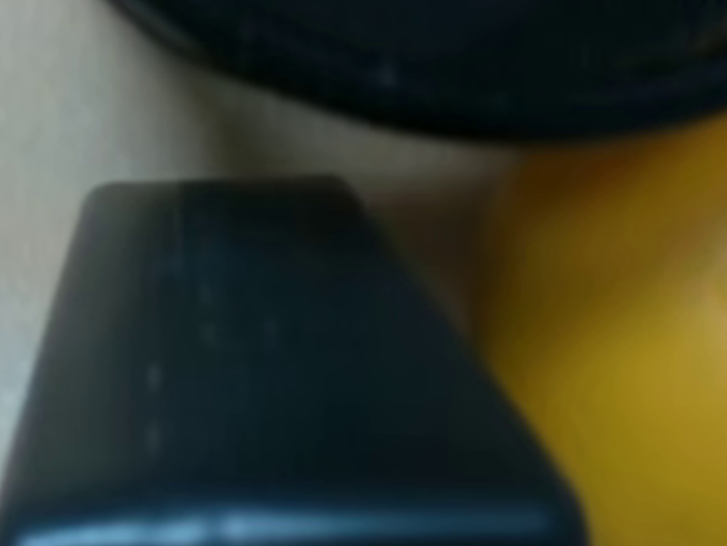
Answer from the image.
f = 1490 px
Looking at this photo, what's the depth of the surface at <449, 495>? 8.5 cm.
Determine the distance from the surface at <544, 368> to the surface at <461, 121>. 5.6 cm.
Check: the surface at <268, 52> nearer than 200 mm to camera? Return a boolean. True
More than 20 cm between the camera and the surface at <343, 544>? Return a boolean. False
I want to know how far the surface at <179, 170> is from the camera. 19.6 cm.
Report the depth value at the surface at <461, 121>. 10.4 cm.
